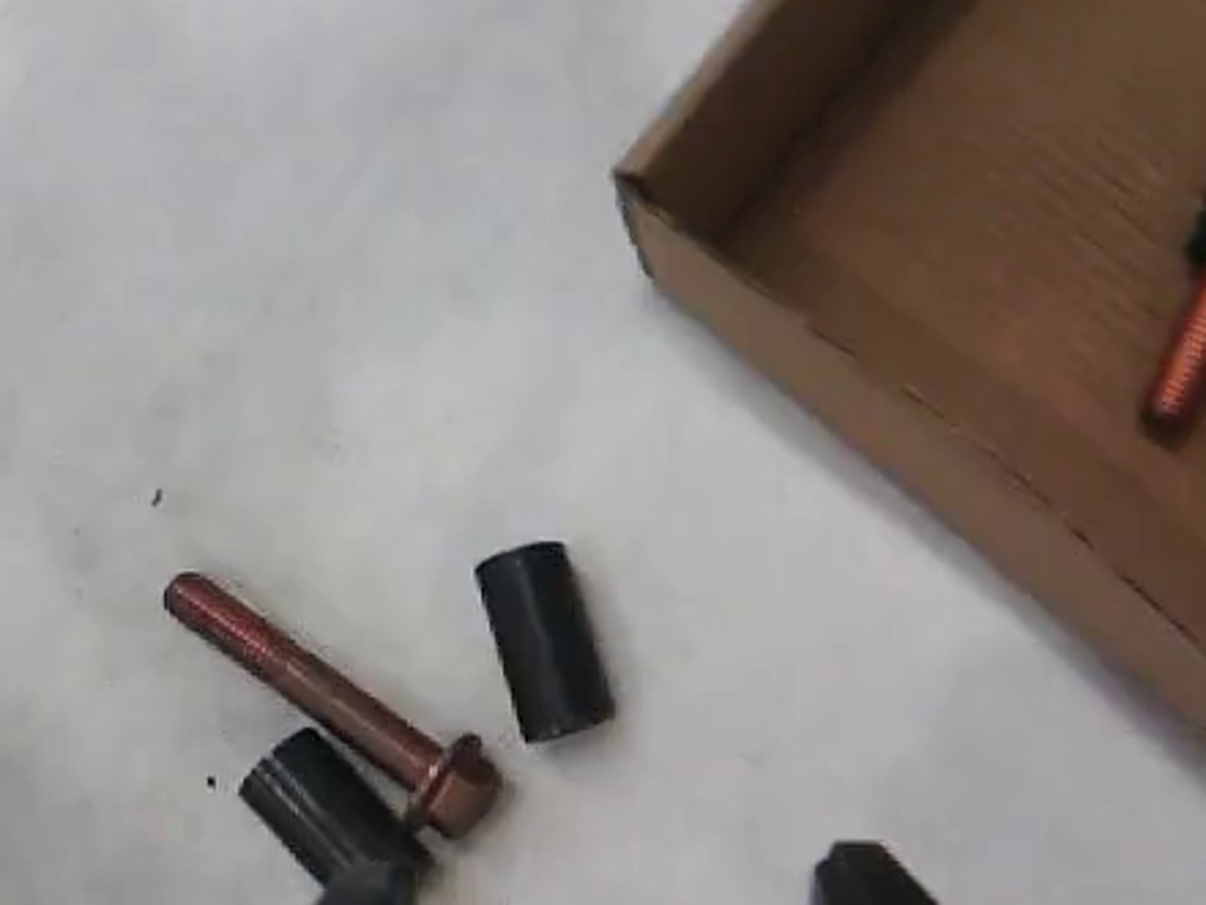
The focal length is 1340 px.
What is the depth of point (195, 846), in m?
0.284
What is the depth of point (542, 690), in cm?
25.8
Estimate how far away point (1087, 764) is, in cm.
25.6
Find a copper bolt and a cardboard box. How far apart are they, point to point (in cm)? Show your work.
Copper bolt: at (449, 777), depth: about 26.0 cm
Cardboard box: at (925, 181), depth: about 27.7 cm
Gap across the image: about 15.4 cm
Depth gap = 27.7 - 26.0 = 1.7 cm
Straight-line distance = sqrt(gap across the image^2 + depth gap^2) = sqrt(15.4^2 + 1.7^2) = 15.5 cm
